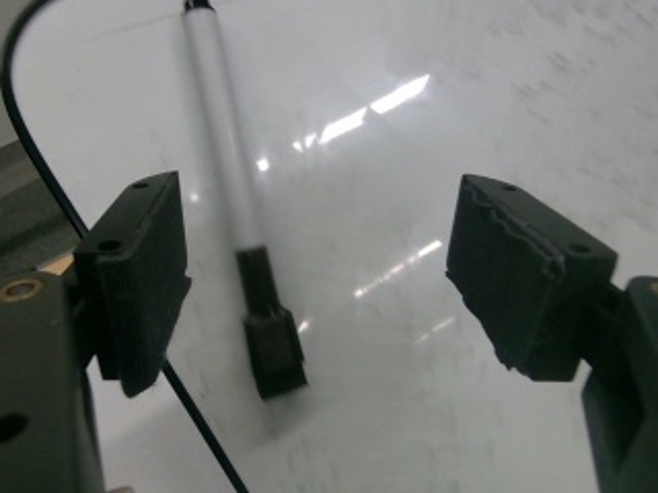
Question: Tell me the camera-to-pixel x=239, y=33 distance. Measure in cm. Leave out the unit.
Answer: 14.0

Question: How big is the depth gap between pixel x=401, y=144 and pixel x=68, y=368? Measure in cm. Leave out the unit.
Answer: 10.0

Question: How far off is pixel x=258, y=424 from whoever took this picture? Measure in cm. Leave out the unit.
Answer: 14.2

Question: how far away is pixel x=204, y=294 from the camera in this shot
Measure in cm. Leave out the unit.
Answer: 13.7

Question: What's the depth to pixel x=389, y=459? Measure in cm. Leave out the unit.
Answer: 15.6

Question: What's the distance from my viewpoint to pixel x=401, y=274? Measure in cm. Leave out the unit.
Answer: 15.7

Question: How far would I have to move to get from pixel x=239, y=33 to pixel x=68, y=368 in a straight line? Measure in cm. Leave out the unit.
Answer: 11.8

